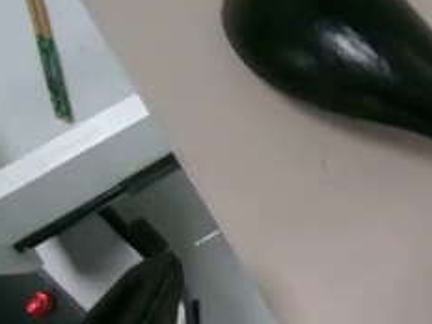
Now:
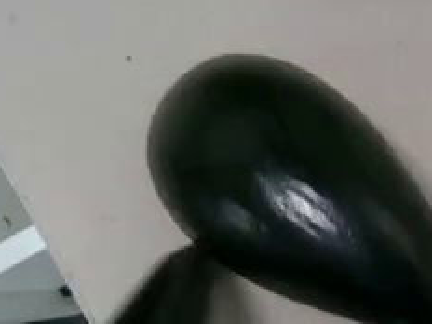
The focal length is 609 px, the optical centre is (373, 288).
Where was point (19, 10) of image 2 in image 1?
out of view
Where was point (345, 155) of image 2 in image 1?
[380, 11]
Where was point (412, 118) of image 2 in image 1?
out of view
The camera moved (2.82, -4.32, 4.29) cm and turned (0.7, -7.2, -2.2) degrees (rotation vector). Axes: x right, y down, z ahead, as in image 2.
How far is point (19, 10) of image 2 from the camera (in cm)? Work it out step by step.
Same point in image 1: out of view, so can't triangulate
Estimated depth ≈ 11.8 cm
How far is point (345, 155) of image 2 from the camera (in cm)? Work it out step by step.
Same point in image 1: (380, 11)
Lens distortion: small
Without the rotation = (380, 11) rotated by (-0.7, 7.2, 2.2) degrees = (467, 19)
Shift in y = 19 − 155 = -136 px
Pixels from centre = 19 − 288 = -269 px
Depth = (focal length × move down − pixels from centre × move ahead) ÷ shift = (609 × (-4.32) − (-269) × 4.29) ÷ (-136) = (-2630.88 − (-1154.01)) ÷ (-136) = -1476.87 ÷ (-136) = 10.9 cm
